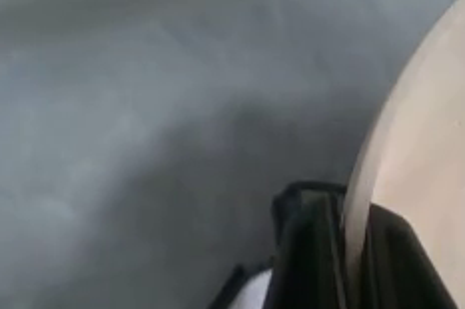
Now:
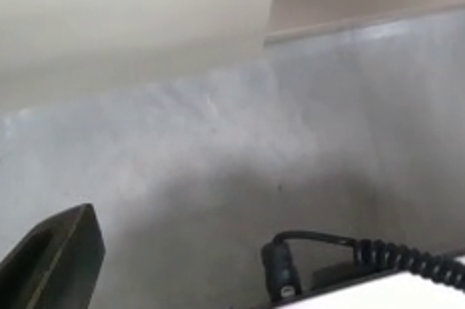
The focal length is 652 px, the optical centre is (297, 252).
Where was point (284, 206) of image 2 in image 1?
[294, 152]
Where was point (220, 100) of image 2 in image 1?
[226, 39]
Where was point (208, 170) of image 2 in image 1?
[214, 114]
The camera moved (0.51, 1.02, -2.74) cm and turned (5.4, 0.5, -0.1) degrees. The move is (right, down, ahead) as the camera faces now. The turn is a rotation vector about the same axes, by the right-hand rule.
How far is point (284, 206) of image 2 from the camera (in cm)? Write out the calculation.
Same point in image 1: (294, 152)
Lens distortion: small
Corrected for the turn = (294, 152) rotated by (-5.4, -0.5, 0.1) degrees = (288, 214)
Shift in y = 214 - 206 = 8 px, too small to triangulate
Depth ≈ 73.9 cm
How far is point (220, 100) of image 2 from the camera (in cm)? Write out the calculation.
Same point in image 1: (226, 39)
Lens distortion: small
Corrected for the turn = (226, 39) rotated by (-5.4, -0.5, 0.1) degrees = (222, 105)
Shift in y = 105 - 100 = 5 px, too small to triangulate
Depth ≈ 72.3 cm
